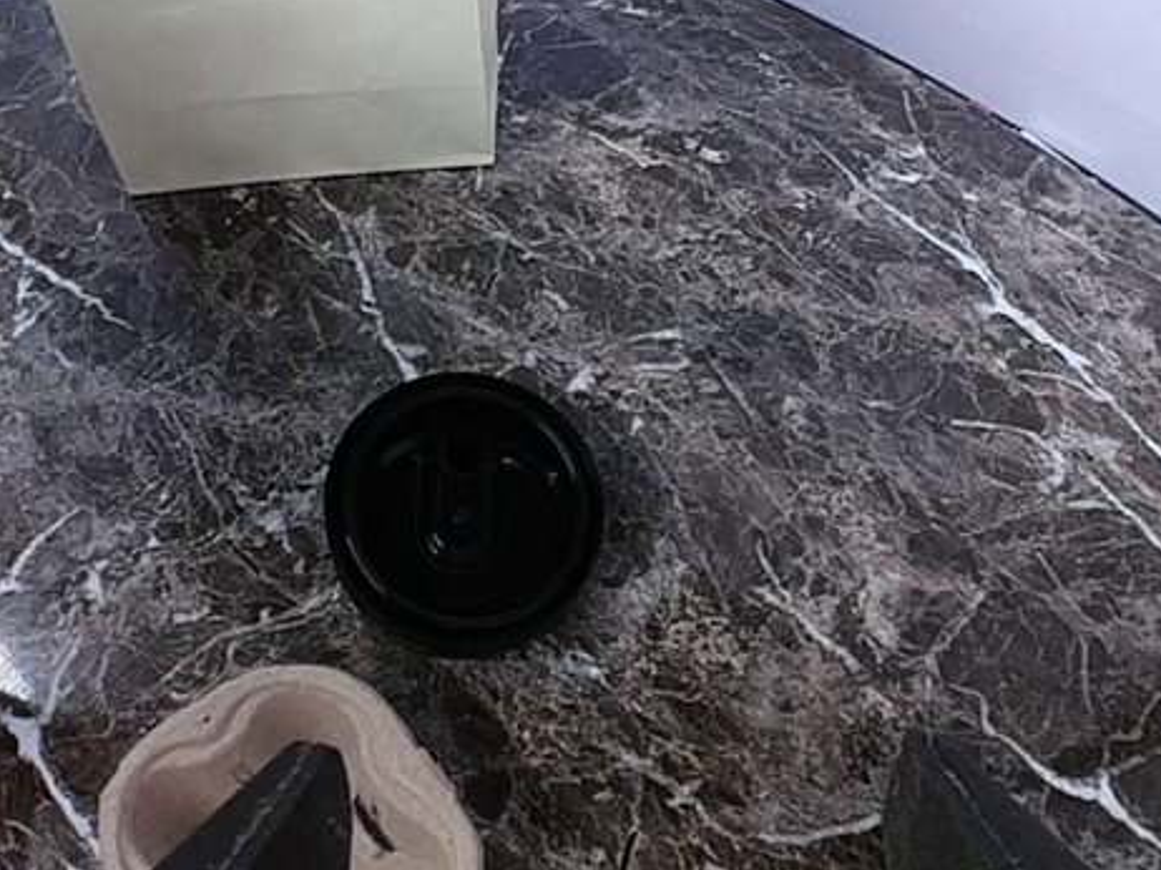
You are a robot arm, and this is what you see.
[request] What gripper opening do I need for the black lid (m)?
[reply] 0.088 m.
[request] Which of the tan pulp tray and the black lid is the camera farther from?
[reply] The black lid.
